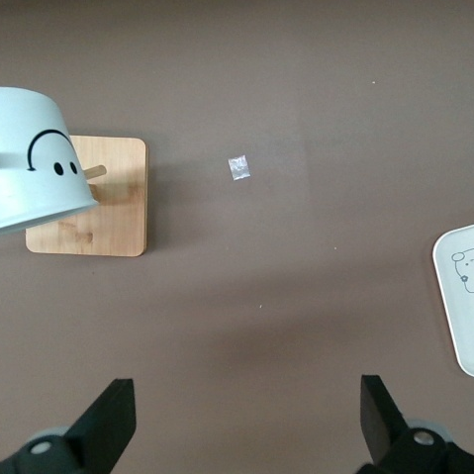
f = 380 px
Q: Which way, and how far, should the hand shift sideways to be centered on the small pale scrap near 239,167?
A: Roughly 3.8 cm to the left.
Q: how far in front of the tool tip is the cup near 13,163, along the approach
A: The cup near 13,163: 8.8 cm.
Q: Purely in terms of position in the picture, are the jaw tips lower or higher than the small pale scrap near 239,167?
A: The jaw tips are lower in the picture.
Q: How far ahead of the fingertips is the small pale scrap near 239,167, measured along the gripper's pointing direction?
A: 37.8 cm forward.
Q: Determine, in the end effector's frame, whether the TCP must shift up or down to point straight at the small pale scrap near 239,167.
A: Move up.
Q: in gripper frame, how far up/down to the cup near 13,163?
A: Shift 10.4 cm up.
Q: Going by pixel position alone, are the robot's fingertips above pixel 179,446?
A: Yes.
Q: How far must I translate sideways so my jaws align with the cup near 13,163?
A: 15.7 cm to the left, approximately.
